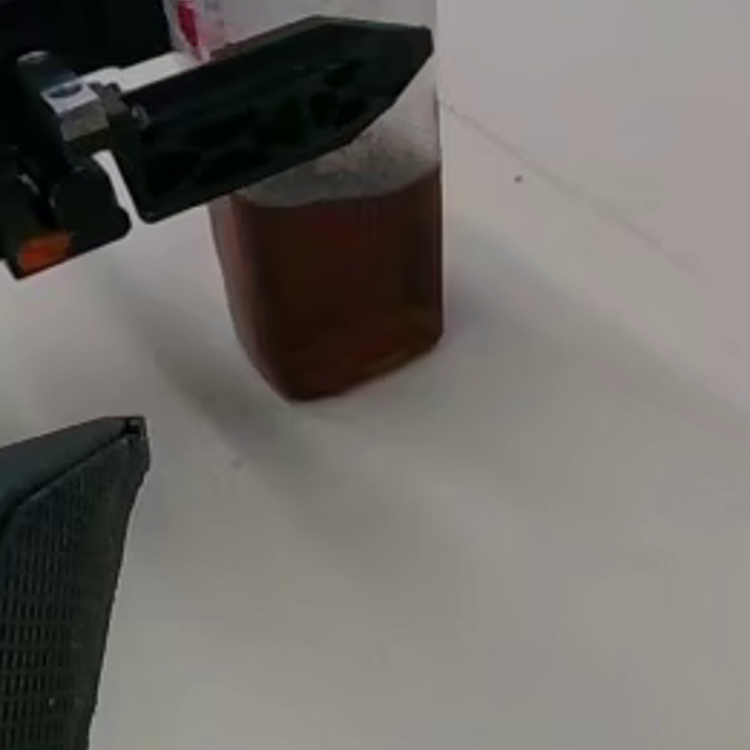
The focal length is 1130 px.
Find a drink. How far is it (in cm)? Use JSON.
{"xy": [331, 280], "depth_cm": 29.5}
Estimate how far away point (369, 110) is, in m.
0.265
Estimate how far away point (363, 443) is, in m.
0.298
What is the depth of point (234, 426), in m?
0.305
